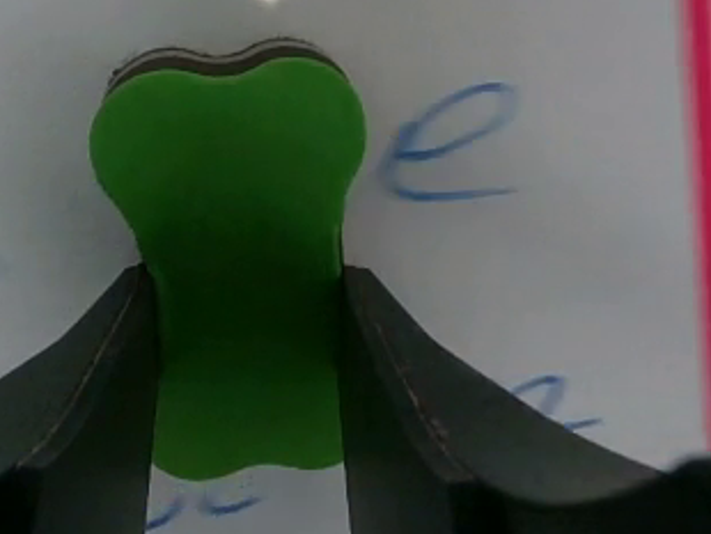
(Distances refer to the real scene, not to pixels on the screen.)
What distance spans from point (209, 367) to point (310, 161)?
39mm

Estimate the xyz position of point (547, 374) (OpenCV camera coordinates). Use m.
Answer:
(0.040, 0.022, 0.198)

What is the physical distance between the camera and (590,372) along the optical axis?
0.670ft

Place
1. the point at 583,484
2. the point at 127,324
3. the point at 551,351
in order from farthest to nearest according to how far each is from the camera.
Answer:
1. the point at 551,351
2. the point at 127,324
3. the point at 583,484

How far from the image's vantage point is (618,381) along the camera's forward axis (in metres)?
0.21

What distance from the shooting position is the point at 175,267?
5.60 inches

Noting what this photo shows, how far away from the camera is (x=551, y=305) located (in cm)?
19.1

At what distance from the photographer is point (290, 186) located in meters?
0.14

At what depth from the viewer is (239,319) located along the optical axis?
14.8 cm

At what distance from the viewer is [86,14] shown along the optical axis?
5.59 inches

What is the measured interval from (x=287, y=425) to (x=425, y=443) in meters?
0.08

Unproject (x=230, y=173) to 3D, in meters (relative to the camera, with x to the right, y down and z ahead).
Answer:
(-0.020, -0.015, 0.137)

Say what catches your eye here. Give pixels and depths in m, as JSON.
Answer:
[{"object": "green eraser", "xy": [232, 166], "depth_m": 0.137}]

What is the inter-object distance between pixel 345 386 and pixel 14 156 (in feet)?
0.23

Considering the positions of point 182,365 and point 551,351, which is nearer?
point 182,365

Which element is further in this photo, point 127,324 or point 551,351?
point 551,351

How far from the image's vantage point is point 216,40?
0.15m

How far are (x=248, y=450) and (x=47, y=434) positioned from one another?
0.08 metres
